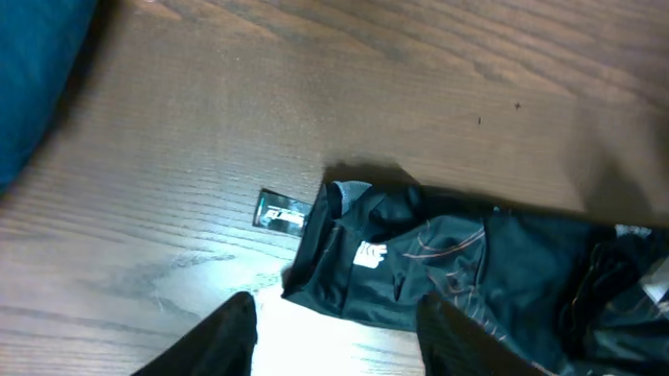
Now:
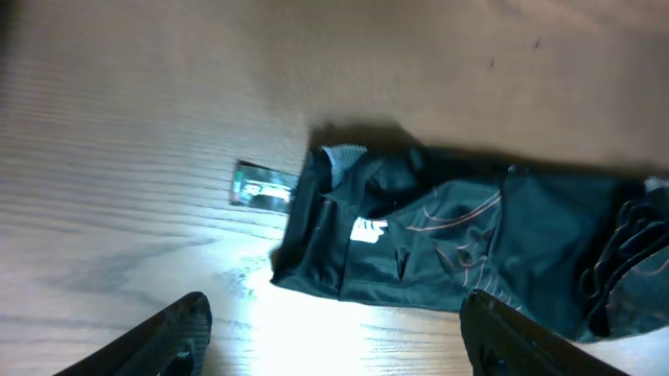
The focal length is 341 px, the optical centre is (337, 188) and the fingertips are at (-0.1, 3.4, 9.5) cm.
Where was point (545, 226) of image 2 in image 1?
[526, 262]
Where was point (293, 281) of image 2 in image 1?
[301, 296]
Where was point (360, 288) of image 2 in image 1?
[359, 309]
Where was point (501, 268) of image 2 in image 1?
[487, 299]
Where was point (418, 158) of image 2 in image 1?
[415, 195]
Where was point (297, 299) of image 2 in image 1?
[303, 313]
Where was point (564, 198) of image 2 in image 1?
[543, 238]
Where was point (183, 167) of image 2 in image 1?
[216, 191]
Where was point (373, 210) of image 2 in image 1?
[375, 236]
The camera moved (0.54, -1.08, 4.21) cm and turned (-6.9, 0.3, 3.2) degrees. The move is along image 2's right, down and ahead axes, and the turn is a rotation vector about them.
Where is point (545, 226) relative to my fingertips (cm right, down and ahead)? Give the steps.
Same point in image 1: (526, 262)
Lens distortion: small
With the camera's turn undone = (526, 262) rotated by (6.9, -0.3, -3.2) degrees = (523, 209)
Disparity in x = 523 - 545 = -22 px
Pixels from centre = 523 - 337 = 186 px
Depth = (focal length * move right - pixels from centre * move ahead) / disparity = (341 * 0.54 - 186 * 4.21) / (-22) = (184.14 - 783.06) / (-22) = -598.92 / (-22) = 27.2 cm
Right of the camera: about 16.8 cm
Down from the camera: about 3.0 cm
From the fingertips = (right, down, depth) - fingertips = (16.8, 3.0, 27.2) - (-0.1, 3.4, 9.5) = (16.9, -0.4, 17.7) cm
Between the fingers? no
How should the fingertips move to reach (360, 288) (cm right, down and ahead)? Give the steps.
Same point in image 1: (359, 309)
Lens distortion: small
With the camera's turn undone = (359, 309) rotated by (6.9, -0.3, -3.2) degrees = (362, 263)
Disparity in y = 263 - 288 = -25 px
Pixels from centre = 263 - 188 = 75 px
Depth = (focal length * move down - pixels from centre * move ahead) / disparity = (341 * (-1.08) - 75 * 4.21) / (-25) = (-368.28 - 315.75) / (-25) = -684.03 / (-25) = 27.4 cm
Right of the camera = (x - centre x) * depth / focal length = (360 - 337) * 27.4 / 341 = 1.8 cm
Down from the camera = (y - centre y) * depth / focal length = (288 - 188) * 27.4 / 341 = 8.0 cm
From the fingertips = (right, down, depth) - fingertips = (1.8, 8.0, 27.4) - (-0.1, 3.4, 9.5) = (1.9, 4.6, 17.9) cm
Between the fingers? no
